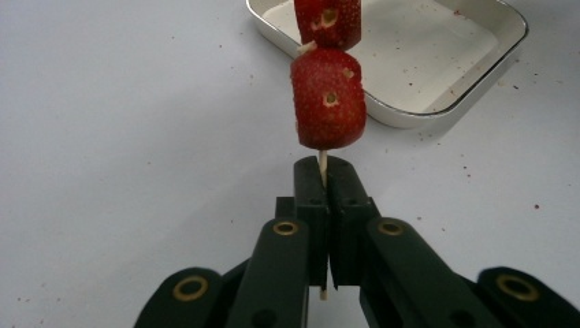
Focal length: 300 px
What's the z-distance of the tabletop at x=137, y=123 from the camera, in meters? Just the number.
0.154

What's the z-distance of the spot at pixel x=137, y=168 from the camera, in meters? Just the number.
0.140

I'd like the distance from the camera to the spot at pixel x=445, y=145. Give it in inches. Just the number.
6.3

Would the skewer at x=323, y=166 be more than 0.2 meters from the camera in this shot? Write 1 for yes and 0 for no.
0

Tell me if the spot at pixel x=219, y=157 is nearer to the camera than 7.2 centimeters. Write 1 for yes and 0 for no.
0

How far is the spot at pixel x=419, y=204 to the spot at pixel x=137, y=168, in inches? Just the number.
5.3

